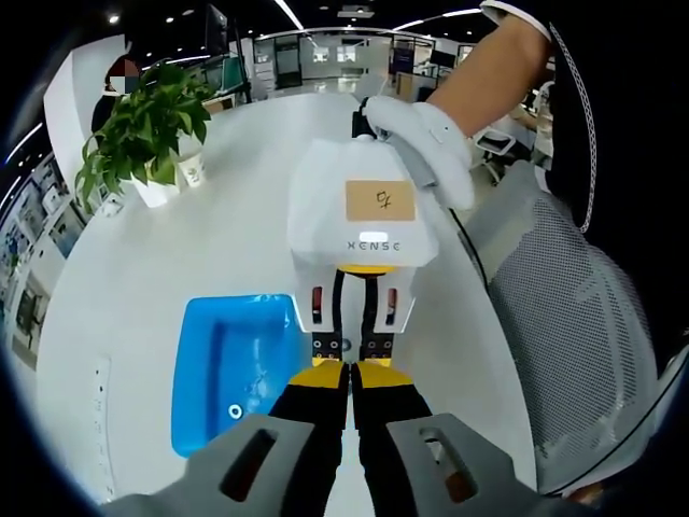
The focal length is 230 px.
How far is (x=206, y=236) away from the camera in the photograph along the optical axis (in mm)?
335

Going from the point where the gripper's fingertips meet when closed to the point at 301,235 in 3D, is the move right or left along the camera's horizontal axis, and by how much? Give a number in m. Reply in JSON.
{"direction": "left", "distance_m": 0.021}

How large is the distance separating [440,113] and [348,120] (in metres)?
0.804

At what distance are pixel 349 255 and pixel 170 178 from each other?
471 millimetres

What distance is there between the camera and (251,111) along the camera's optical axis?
98.1 cm

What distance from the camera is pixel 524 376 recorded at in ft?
0.653

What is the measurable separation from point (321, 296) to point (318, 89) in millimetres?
4897

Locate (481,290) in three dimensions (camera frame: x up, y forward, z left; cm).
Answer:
(-4.1, 26.5, -17.9)

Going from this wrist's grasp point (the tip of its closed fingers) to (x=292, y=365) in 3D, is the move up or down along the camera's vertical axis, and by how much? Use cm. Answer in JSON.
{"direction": "down", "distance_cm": 4.1}

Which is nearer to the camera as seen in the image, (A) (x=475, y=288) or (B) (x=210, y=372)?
(B) (x=210, y=372)

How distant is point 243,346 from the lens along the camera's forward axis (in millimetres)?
220

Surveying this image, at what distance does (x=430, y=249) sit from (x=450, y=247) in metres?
0.263

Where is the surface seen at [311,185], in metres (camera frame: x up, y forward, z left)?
(0.030, 0.087, 0.015)

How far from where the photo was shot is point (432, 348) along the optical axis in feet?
0.725

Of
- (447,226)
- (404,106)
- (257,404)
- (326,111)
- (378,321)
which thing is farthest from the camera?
(326,111)

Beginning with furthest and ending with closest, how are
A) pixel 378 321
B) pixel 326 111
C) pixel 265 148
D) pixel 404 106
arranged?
pixel 326 111 → pixel 265 148 → pixel 378 321 → pixel 404 106

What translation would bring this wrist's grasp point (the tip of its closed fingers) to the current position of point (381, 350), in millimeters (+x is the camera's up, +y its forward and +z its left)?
(-10, 45, -22)

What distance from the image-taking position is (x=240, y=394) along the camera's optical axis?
18.4 cm

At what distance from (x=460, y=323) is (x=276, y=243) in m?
0.270

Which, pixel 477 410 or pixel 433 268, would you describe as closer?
pixel 477 410

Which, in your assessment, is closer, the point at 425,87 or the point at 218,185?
the point at 218,185

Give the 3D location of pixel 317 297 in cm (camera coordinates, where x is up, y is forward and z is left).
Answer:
(-2.6, 15.4, 2.1)

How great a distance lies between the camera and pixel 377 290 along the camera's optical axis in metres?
0.154

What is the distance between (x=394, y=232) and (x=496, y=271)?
297 mm

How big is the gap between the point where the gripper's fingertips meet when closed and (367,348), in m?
0.046

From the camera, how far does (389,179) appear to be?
0.256 ft

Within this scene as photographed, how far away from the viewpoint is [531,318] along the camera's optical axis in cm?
21.6
